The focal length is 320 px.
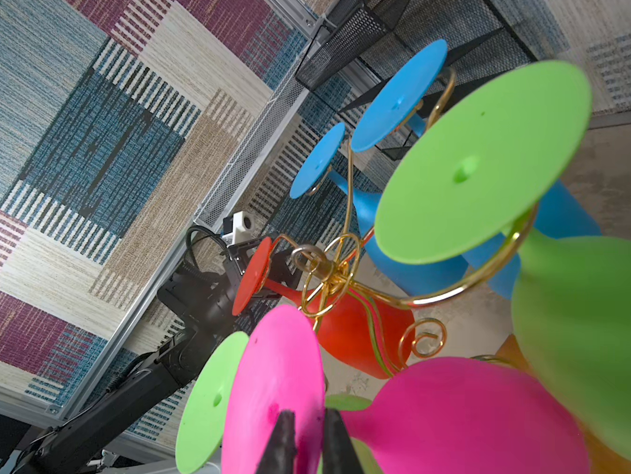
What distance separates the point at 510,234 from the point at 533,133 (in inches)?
1.13

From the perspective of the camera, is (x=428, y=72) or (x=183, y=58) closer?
(x=428, y=72)

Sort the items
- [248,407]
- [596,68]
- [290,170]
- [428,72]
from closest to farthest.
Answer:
[248,407] → [428,72] → [596,68] → [290,170]

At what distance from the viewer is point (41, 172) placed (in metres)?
0.645

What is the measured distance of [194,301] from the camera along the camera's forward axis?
18.94 inches

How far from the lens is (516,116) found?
10.3 cm

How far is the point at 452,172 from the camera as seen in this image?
0.374ft

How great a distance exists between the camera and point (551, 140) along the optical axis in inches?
3.33

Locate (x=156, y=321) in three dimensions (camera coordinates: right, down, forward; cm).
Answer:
(-38.9, 19.4, 75.8)

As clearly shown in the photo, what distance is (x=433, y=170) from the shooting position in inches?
4.89

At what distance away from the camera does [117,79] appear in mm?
666

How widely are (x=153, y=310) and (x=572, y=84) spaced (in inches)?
32.81

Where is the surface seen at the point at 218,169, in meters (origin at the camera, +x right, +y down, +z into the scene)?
(-0.233, -0.150, 0.757)

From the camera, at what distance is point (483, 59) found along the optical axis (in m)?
0.554

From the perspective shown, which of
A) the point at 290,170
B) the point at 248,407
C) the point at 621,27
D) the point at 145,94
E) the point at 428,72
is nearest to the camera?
the point at 248,407

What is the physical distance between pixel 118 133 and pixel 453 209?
0.770 metres

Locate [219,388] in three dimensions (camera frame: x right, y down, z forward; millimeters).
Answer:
(-60, 88, 192)

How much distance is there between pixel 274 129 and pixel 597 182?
1.940 feet

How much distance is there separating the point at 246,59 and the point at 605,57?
0.647 metres

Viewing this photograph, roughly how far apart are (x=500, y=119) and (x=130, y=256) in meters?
0.789

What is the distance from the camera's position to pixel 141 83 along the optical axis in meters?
0.682

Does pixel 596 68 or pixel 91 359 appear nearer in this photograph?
pixel 596 68
